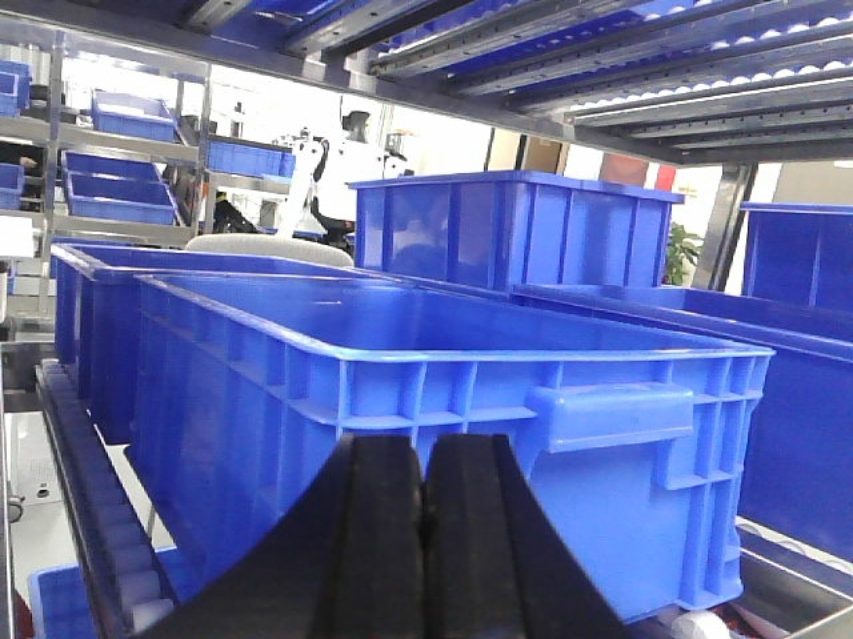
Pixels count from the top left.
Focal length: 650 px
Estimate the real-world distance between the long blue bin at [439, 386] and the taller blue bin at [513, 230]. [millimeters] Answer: roughly 568 millimeters
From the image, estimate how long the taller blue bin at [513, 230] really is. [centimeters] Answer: roughly 51.1 centimeters
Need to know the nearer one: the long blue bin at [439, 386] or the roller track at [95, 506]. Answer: the long blue bin
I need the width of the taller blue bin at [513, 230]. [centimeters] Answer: roughly 14.6 centimeters
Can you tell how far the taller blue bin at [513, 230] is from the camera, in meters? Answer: roughly 0.837 meters
